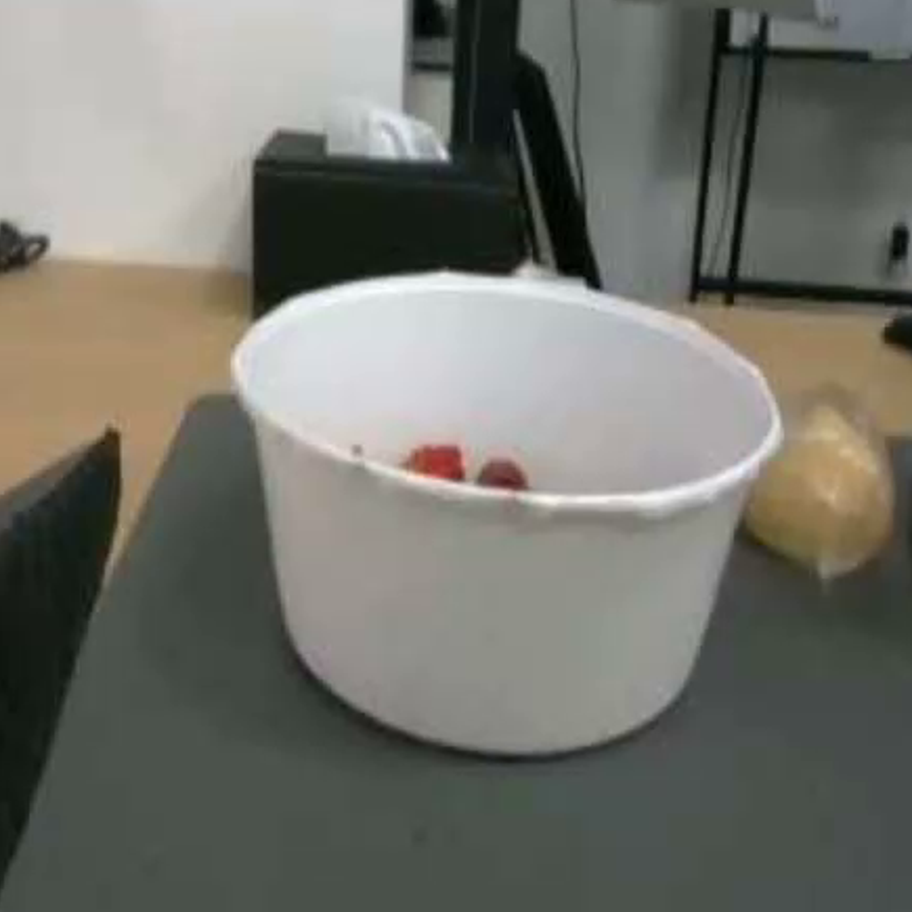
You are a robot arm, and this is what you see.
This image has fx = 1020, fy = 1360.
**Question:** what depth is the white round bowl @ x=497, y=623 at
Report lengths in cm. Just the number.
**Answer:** 37.1

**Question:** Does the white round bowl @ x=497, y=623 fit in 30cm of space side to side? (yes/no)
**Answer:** Yes.

